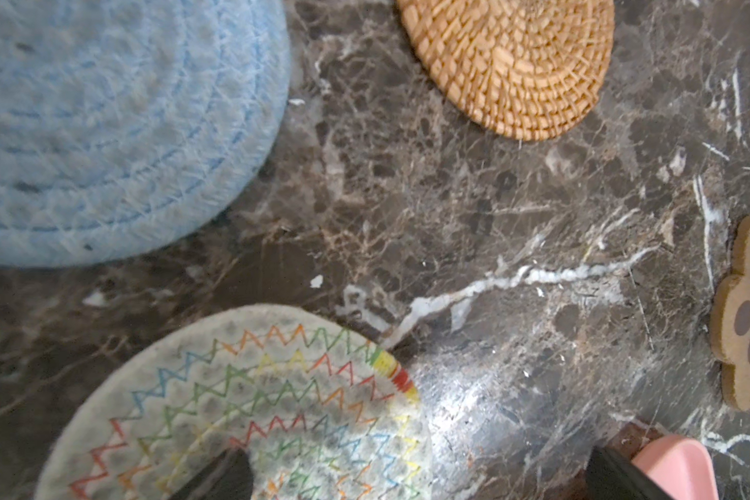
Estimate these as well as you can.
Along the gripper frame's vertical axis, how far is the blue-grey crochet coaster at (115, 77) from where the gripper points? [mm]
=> The up/down move of the end effector in its own frame that lines it up with the blue-grey crochet coaster at (115, 77) is 90 mm up.
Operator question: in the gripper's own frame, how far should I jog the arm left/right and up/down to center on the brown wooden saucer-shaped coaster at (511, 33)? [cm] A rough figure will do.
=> Shift 3 cm to the right and 11 cm up.
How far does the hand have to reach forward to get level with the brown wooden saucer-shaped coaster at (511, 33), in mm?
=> Around 92 mm to go.
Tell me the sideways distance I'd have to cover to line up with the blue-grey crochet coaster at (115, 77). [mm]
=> Probably 72 mm to the left.
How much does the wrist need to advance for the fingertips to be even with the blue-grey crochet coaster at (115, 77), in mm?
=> Estimated 30 mm.
